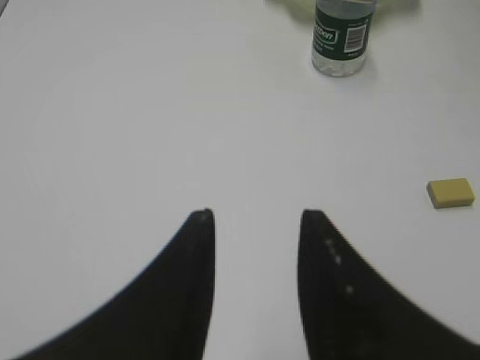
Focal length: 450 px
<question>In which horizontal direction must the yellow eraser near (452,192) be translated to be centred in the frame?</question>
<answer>left</answer>
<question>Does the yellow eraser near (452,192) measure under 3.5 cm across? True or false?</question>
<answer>true</answer>
